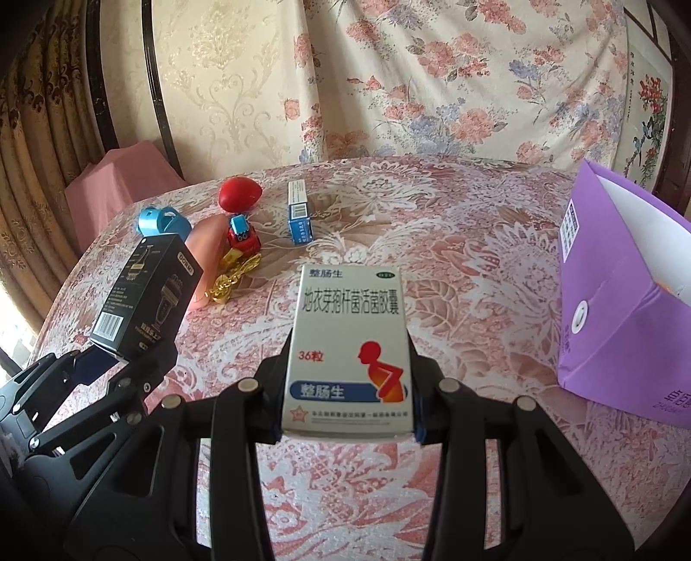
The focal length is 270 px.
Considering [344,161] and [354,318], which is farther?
[344,161]

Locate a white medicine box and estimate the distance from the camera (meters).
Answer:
[348, 350], 0.085 meters

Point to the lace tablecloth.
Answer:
[454, 268]

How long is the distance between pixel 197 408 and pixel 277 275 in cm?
21.2

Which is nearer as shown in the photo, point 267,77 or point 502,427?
point 502,427

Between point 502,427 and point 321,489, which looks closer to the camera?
point 502,427

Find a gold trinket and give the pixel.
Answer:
[231,278]

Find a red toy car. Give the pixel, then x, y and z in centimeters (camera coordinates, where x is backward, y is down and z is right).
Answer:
[242, 235], at (-28.5, -3.7, -12.2)

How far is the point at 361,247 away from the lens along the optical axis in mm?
295

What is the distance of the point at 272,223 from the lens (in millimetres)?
349

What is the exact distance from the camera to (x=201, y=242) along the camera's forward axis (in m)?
0.274

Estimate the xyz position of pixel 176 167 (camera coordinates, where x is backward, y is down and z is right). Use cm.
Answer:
(-76.2, -36.4, -62.4)

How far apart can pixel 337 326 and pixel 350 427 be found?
0.035 metres

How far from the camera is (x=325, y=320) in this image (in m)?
0.093

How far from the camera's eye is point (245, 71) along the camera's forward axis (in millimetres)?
580

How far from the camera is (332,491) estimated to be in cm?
12.3

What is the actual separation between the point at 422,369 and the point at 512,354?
0.474 ft

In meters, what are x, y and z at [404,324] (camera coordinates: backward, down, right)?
(-0.093, 0.020, 0.020)

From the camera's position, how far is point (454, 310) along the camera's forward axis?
21.9 centimetres

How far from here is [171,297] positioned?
0.132 m

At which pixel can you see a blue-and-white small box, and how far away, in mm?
(299,214), 299 mm

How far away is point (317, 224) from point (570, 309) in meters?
0.302

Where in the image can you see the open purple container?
(613, 302)
